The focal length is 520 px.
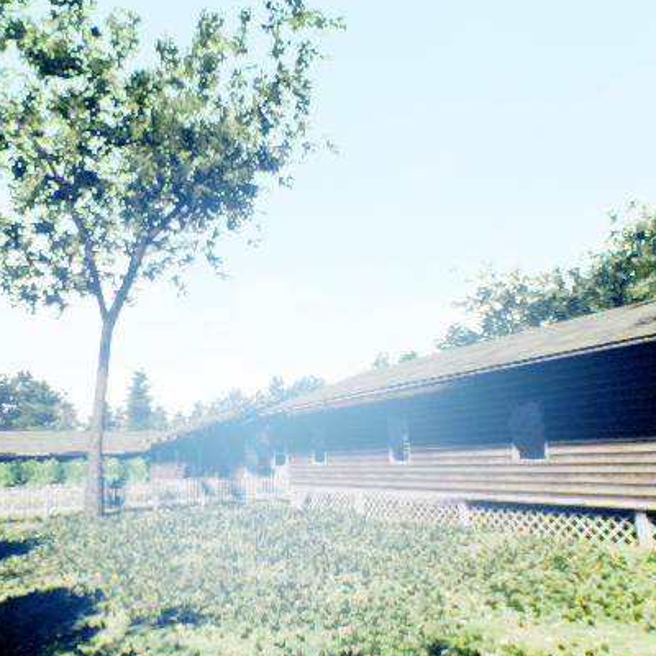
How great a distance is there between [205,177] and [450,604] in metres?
22.5

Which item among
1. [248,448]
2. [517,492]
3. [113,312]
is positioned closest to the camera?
[517,492]

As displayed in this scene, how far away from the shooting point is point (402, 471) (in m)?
18.1

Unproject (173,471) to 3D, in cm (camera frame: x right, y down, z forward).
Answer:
(-1304, 1214, 4229)

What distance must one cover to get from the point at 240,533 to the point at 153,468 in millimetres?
35214

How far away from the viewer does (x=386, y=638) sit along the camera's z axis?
6.08 meters

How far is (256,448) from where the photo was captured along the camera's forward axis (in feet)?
106

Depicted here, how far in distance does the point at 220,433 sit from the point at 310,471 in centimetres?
1415

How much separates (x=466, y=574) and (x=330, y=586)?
246 centimetres

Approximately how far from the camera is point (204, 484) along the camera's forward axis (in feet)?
85.0

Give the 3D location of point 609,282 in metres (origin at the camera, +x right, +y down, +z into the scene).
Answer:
(19.99, -3.02, 39.94)

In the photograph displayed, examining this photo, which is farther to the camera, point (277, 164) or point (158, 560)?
point (277, 164)

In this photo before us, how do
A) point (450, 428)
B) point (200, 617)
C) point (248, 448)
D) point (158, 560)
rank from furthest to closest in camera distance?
point (248, 448), point (450, 428), point (158, 560), point (200, 617)

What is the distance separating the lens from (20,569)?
34.6 feet

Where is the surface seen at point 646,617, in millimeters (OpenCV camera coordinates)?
(4112, 3786, 6972)

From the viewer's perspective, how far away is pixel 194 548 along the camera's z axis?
13.0 metres

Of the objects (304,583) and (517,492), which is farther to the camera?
(517,492)

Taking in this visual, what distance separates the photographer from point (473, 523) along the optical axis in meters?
15.8

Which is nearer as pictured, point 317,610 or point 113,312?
point 317,610

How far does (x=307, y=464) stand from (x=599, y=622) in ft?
55.0

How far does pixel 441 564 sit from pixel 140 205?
76.6ft

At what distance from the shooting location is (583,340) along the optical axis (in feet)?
43.5

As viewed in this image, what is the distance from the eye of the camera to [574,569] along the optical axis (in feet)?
31.8
